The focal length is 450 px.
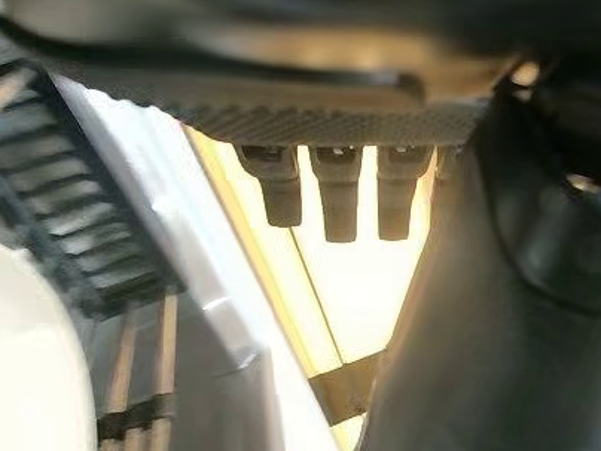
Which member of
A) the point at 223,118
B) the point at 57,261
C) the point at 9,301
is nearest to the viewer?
the point at 223,118

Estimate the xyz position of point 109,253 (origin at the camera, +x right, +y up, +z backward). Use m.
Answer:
(-0.161, -0.027, -0.430)

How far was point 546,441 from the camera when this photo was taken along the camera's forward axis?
2.09 inches

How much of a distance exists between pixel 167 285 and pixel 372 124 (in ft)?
1.312

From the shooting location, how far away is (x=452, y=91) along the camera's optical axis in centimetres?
5.7

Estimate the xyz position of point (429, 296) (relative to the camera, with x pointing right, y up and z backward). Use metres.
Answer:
(0.017, -0.010, -0.058)

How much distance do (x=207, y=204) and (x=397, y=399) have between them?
43.4cm

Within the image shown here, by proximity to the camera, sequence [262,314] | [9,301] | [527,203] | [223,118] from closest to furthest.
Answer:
1. [527,203]
2. [223,118]
3. [9,301]
4. [262,314]

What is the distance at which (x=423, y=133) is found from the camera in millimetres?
77

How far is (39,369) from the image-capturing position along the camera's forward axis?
251 mm

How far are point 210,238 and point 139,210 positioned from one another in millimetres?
83

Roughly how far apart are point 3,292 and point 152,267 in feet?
0.714

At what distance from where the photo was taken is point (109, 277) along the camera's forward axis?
0.433 m

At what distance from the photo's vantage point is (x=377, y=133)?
0.260 ft

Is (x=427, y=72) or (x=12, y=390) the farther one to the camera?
(x=12, y=390)

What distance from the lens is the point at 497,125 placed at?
0.050m

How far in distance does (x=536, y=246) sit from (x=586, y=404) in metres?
0.023

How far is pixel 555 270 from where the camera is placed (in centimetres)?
4.4

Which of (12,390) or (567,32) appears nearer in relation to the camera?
(567,32)

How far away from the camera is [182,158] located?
0.463 m

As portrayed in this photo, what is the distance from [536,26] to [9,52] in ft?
1.263

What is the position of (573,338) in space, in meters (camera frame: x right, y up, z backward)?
(0.031, -0.013, -0.046)
